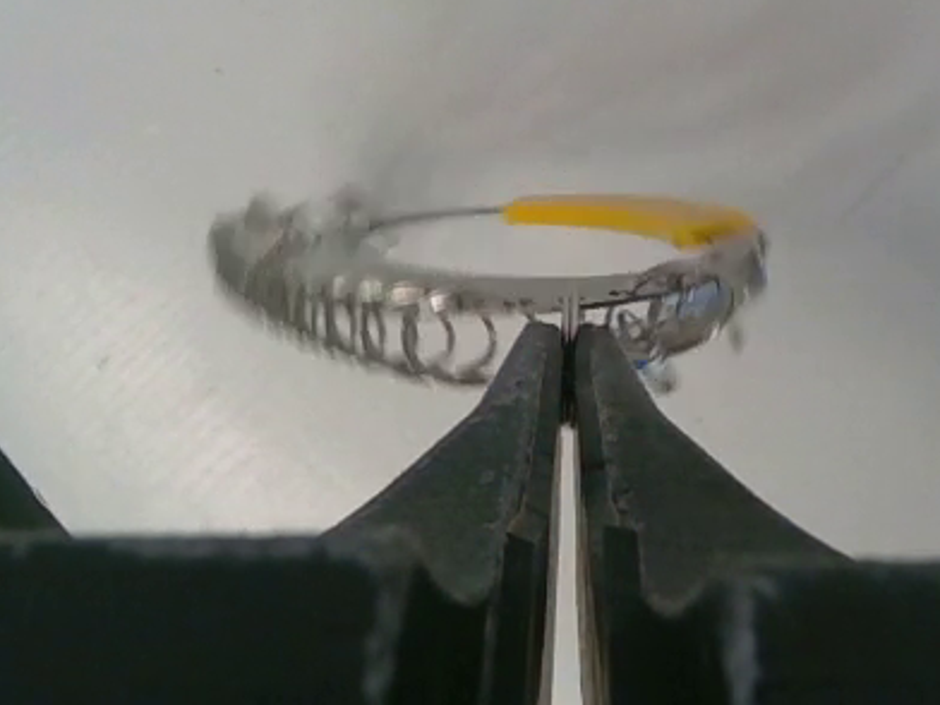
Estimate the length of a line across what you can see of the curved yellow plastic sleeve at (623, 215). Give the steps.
True span ≈ 6.5 cm
Opposite edges: (515, 200), (741, 232)
Span in the image = sqrt((741 - 515)^2 + (232 - 200)^2) = 228 px
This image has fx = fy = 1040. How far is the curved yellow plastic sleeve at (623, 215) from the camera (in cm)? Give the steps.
Depth = focal length * true span / span in the image = 1040 * 6.5 / 228 = 29.6 cm
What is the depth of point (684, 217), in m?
0.29
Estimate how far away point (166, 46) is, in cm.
30.7
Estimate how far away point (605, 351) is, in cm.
13.2
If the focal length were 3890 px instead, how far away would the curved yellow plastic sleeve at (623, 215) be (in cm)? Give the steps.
Depth = focal length * true span / span in the image = 3890 * 6.5 / 228 = 110.9 cm
